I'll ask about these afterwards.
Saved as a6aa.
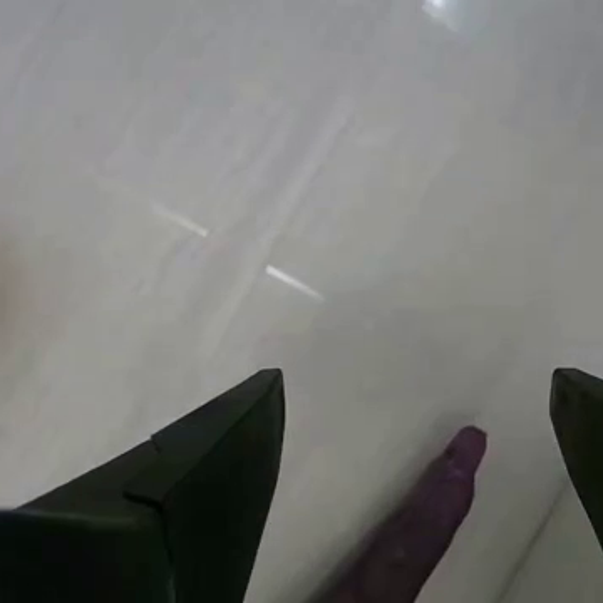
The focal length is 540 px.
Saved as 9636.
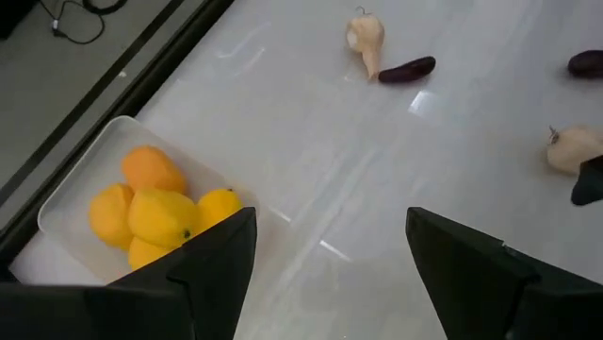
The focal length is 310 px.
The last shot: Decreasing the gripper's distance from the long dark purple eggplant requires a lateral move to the right.
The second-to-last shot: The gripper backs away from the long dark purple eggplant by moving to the left.
